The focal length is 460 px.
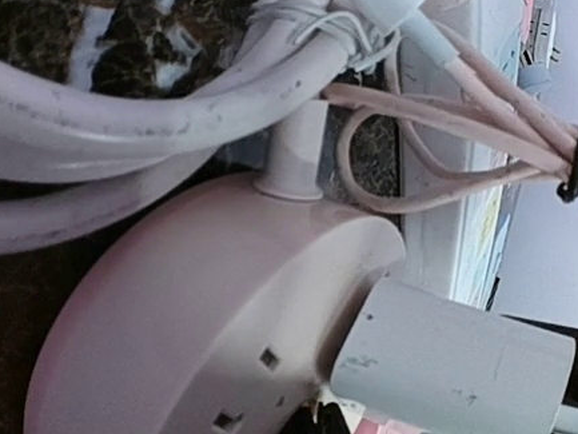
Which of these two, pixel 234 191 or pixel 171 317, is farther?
pixel 234 191

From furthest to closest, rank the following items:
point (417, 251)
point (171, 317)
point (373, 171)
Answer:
point (417, 251)
point (373, 171)
point (171, 317)

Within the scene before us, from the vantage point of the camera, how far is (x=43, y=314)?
66mm

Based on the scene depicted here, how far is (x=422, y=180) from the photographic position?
168 mm

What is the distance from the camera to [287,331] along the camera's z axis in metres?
0.07

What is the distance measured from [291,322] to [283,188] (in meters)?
0.02

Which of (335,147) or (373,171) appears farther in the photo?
(373,171)

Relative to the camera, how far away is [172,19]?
0.07 meters

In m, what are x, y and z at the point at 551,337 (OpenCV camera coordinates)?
(0.048, 0.023, 0.073)

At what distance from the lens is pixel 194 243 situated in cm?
6.8

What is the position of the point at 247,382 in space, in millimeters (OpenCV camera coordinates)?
(-6, 26, 68)

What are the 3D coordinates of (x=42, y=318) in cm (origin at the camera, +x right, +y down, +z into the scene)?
(-4.0, 1.7, 6.6)

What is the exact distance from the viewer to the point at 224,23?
7.7 cm

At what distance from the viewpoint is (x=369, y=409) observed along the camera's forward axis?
8.4 cm

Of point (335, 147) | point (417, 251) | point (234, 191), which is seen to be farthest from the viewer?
point (417, 251)

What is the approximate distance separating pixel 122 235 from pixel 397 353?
2.08 inches

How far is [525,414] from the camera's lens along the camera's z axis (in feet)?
0.22

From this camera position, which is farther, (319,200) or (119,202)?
(319,200)

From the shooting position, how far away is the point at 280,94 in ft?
0.20

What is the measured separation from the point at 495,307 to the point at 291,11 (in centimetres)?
84.3

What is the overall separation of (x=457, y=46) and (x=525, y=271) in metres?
0.78

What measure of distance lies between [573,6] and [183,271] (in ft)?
2.54

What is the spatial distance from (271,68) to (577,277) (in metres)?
0.81
